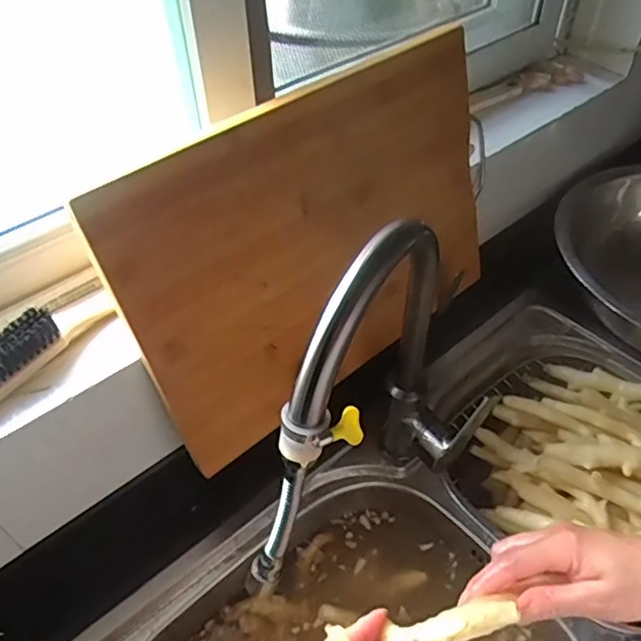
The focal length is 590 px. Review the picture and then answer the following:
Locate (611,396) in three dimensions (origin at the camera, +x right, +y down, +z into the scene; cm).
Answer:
(36.7, 9.5, 74.9)

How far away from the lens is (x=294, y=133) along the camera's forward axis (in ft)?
1.625

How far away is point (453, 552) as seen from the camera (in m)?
0.667

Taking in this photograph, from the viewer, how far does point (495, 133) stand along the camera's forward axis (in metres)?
0.844

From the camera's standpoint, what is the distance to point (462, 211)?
2.128 feet

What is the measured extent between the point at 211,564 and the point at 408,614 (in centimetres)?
21.7

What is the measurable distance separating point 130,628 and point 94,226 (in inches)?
15.38

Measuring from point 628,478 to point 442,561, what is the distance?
22.0cm

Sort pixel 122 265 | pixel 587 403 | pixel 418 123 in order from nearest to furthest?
pixel 122 265 < pixel 418 123 < pixel 587 403

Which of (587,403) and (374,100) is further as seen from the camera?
(587,403)

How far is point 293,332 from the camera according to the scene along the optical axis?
0.557 metres

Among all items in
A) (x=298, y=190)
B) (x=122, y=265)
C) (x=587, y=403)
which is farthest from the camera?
(x=587, y=403)

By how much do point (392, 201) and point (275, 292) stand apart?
0.155 meters

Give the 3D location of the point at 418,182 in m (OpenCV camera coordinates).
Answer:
(0.100, -0.141, 0.605)

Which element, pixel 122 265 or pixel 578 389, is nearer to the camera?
pixel 122 265

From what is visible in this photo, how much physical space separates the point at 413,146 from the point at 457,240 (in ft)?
0.442

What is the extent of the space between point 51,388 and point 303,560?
13.99 inches

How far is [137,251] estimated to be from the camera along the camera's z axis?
43.8 cm

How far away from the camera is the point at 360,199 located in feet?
1.873

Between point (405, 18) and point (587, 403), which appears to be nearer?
point (587, 403)

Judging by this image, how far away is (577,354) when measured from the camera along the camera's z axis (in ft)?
2.605

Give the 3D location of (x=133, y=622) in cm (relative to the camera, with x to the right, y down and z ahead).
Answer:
(-17.8, 28.8, 56.7)

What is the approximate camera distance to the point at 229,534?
616mm
